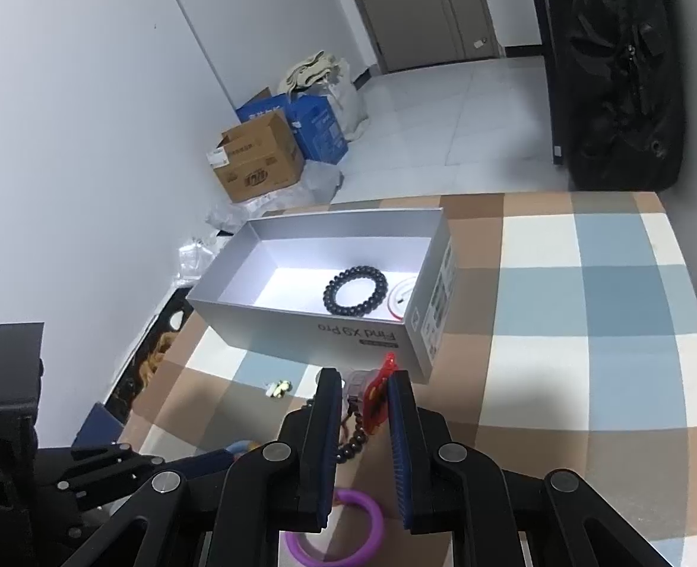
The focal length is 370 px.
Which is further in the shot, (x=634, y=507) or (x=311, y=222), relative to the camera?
(x=311, y=222)

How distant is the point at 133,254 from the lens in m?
0.962

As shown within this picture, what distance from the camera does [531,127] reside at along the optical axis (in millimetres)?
1168

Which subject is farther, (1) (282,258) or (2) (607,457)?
(1) (282,258)

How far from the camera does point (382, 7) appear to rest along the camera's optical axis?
1.895 meters

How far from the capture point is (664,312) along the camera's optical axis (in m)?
0.171

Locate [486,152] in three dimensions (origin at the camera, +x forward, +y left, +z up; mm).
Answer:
(1147, -474, 455)

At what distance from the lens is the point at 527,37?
5.589 feet

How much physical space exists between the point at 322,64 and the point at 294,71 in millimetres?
139

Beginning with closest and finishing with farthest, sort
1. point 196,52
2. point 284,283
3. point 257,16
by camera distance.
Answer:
point 284,283 < point 196,52 < point 257,16

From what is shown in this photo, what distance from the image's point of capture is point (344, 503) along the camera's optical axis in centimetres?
17.7

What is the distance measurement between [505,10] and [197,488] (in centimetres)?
252.0

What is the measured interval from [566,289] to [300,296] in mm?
213

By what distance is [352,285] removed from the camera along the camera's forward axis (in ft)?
0.978

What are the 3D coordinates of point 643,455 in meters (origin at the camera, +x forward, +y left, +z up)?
(0.127, -0.151, -0.089)

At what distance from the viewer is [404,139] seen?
1.407 m

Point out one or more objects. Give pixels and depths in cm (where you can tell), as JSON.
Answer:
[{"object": "black bag", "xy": [617, 46], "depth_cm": 24.8}, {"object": "box", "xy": [297, 331], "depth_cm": 22.4}, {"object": "dark bead bracelet", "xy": [354, 290]}]

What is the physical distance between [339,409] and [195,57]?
55.31 inches
